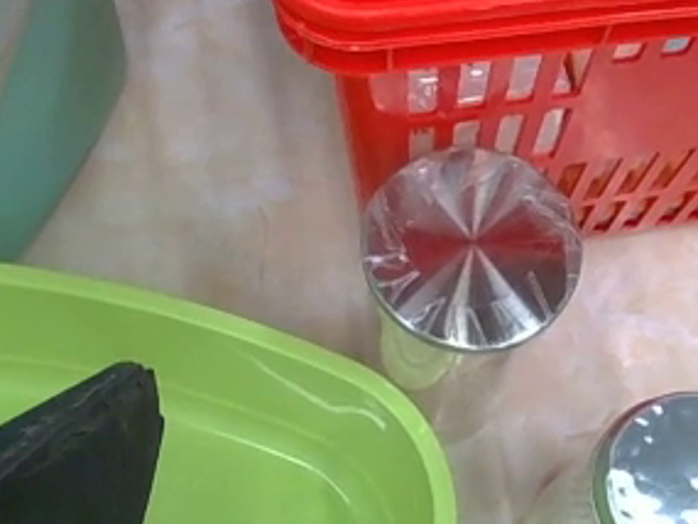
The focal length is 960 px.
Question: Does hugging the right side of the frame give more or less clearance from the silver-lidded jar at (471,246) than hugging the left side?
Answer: less

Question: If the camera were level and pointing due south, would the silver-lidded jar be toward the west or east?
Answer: west

